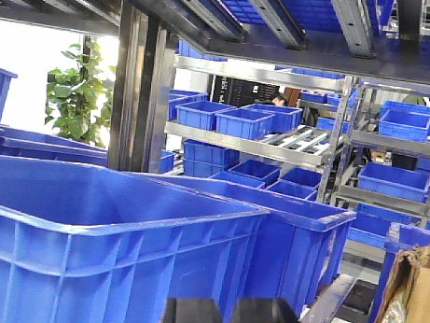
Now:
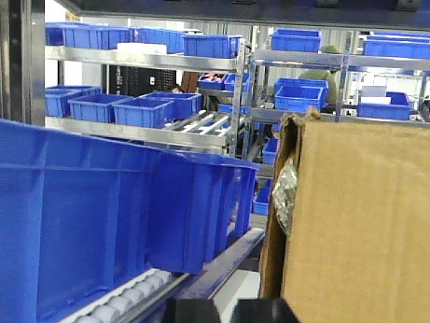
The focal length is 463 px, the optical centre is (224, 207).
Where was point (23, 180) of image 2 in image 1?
[159, 264]
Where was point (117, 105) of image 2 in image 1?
[220, 114]
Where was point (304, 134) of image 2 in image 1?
[417, 278]
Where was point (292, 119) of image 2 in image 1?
[407, 258]
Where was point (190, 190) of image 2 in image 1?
[289, 249]
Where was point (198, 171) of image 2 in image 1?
[298, 233]
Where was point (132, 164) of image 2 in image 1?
[242, 230]
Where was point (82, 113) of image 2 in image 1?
[187, 118]
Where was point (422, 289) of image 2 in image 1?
out of view
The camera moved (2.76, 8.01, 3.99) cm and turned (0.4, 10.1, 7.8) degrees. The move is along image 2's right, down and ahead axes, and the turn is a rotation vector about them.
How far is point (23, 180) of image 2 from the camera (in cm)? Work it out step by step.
In image 1: (159, 264)
Lens distortion: small
Without the rotation = (159, 264) rotated by (-0.4, -10.1, -7.8) degrees = (82, 284)
Parallax in y = 284 - 180 = 104 px
Pixels from centre = 284 - 207 = 77 px
Depth = (focal length * move down - pixels from centre * move ahead) / parallax = (463 * 8.01 - 77 * 3.99) / 104 = (3708.63 - 307.23) / 104 = 3401.4 / 104 = 32.7 cm
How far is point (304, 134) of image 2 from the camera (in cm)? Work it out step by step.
In image 1: (417, 278)
Lens distortion: small
Without the rotation = (417, 278) rotated by (-0.4, -10.1, -7.8) degrees = (335, 257)
Parallax in y = 257 - 134 = 123 px
Pixels from centre = 257 - 207 = 50 px
Depth = (focal length * move down - pixels from centre * move ahead) / parallax = (463 * 8.01 - 50 * 3.99) / 123 = (3708.63 - 199.5) / 123 = 3509.13 / 123 = 28.5 cm
